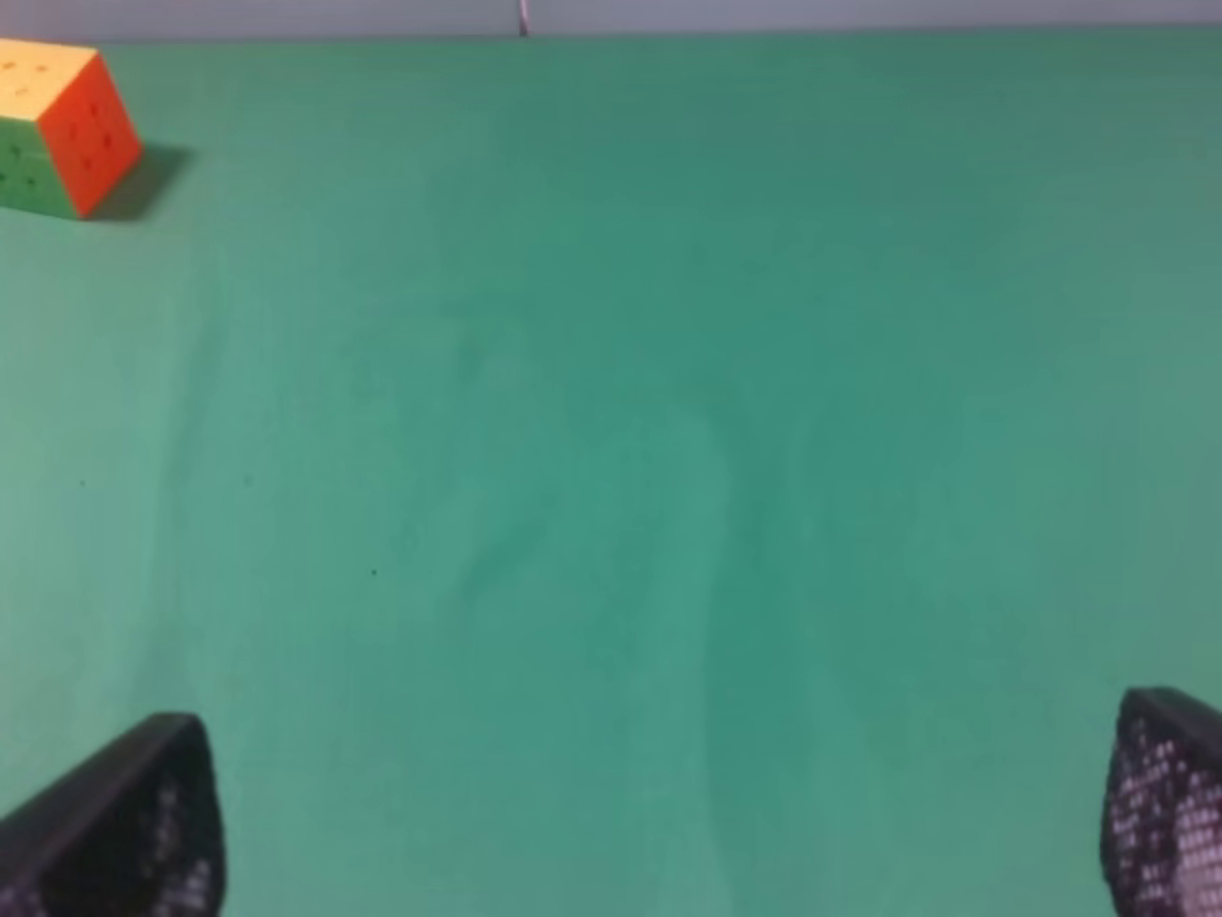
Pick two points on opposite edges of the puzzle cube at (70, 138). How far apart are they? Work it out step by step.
Real size ≈ 7.8 cm
Edges: (70, 48), (70, 216)
Size in the image = 216 - 48 = 168 px
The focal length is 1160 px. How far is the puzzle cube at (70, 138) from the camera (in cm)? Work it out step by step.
Depth = focal length · real size / size in the image = 1160 · 7.8 / 168 = 53.9 cm
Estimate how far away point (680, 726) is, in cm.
38.5
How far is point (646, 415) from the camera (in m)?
0.474
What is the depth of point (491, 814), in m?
0.367
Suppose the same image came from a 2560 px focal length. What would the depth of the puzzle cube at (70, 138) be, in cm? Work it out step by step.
Depth = focal length · real size / size in the image = 2560 · 7.8 / 168 = 118.9 cm
